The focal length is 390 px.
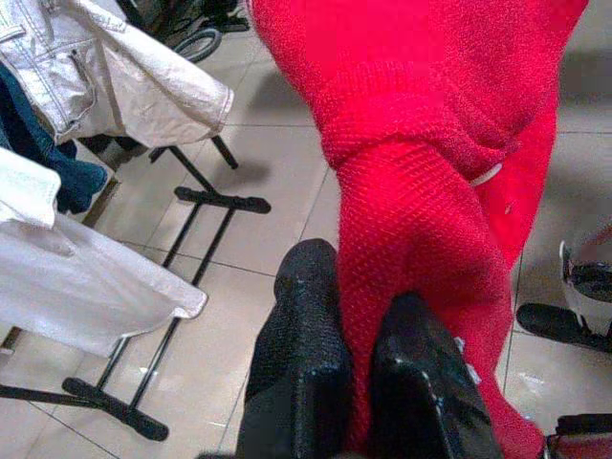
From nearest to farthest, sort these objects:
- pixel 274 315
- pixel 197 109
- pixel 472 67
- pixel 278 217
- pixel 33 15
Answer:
pixel 274 315 < pixel 472 67 < pixel 33 15 < pixel 197 109 < pixel 278 217

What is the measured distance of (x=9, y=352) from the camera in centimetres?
122.5

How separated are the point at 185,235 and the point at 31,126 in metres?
0.59

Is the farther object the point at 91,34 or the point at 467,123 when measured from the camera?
the point at 91,34

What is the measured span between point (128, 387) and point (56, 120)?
70.5 centimetres

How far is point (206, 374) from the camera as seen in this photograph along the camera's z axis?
97.8 centimetres

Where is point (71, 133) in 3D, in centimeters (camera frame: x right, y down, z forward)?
(-45.4, -18.6, 73.1)

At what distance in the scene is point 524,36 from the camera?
106 millimetres

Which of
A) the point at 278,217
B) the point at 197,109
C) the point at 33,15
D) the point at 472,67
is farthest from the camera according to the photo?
the point at 278,217

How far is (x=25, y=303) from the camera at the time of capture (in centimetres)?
84.0

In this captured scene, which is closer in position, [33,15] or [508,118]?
[508,118]

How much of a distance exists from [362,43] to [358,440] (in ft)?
0.23

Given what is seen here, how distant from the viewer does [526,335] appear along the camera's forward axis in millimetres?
815

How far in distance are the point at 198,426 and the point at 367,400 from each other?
3.295 ft

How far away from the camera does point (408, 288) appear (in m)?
0.07

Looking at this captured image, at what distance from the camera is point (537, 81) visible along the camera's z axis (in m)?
0.11

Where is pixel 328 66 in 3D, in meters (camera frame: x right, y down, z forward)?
(0.003, -0.032, 0.076)

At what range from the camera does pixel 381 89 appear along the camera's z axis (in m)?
0.07

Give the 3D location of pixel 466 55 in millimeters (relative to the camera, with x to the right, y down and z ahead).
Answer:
(36, -41, 90)

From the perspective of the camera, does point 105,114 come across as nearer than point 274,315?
No

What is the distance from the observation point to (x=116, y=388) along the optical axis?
1046 millimetres

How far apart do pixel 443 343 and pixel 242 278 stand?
3.439 feet
